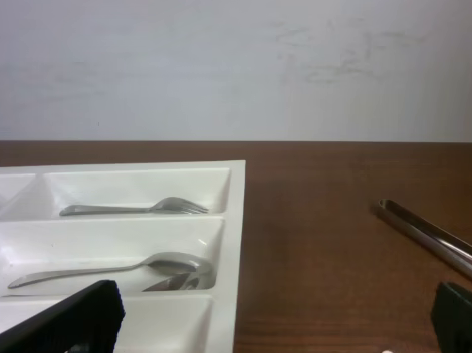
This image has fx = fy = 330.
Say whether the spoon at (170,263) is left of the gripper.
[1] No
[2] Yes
2
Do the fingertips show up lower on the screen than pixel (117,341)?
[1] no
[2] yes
1
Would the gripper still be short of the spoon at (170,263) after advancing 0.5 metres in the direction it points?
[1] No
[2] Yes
1
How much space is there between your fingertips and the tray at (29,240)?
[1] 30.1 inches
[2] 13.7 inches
2
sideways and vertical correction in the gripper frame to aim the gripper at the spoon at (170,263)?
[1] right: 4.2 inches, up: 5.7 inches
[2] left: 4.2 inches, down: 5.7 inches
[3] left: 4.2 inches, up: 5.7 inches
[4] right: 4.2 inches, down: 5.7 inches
2
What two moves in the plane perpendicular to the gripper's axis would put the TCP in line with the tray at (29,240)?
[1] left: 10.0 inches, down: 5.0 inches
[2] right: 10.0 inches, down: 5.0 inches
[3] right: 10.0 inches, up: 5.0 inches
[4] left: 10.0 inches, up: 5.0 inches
1
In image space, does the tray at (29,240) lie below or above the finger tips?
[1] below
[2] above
2
